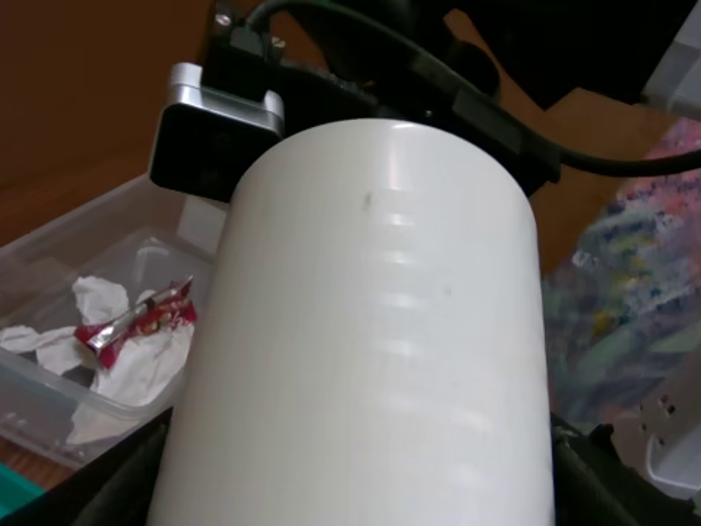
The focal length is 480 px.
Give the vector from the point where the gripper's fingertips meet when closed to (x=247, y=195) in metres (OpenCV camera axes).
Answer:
(-0.022, -0.048, 0.002)

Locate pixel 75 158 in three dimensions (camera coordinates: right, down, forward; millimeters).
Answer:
(-405, -154, 701)

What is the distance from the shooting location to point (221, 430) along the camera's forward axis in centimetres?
6.9

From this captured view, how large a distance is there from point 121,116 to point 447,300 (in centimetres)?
80.7

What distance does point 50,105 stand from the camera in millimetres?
610

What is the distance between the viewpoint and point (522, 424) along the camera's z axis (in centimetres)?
7.4

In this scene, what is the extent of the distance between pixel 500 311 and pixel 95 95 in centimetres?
74.9

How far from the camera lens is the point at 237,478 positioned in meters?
0.064

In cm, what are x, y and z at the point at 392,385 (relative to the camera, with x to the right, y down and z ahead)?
(0.6, 1.7, 6.8)

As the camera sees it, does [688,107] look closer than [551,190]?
Yes

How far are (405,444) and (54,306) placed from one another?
20.59 inches

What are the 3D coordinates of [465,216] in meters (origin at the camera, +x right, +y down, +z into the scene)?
(0.021, -0.009, 0.088)

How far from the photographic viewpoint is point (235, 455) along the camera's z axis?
6.6cm

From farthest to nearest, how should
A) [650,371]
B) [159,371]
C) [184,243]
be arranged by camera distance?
[650,371]
[184,243]
[159,371]

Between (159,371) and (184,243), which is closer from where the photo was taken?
(159,371)

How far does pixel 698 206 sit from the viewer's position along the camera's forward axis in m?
0.828

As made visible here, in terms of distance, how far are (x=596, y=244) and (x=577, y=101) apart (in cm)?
27.4

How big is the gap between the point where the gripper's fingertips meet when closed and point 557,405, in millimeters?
1109

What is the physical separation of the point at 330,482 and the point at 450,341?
0.027 m

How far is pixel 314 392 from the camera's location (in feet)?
0.221

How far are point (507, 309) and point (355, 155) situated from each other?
39 mm

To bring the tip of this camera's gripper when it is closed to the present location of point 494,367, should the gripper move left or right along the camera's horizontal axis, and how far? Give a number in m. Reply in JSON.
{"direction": "right", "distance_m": 0.022}

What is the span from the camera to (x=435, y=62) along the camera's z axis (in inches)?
6.03

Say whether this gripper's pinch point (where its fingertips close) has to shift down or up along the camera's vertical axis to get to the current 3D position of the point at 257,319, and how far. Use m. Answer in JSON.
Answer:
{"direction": "up", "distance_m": 0.025}

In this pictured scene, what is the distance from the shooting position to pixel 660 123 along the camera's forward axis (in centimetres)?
78.8

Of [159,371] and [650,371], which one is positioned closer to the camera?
[159,371]

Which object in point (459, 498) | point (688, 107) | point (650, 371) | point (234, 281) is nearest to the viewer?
point (459, 498)
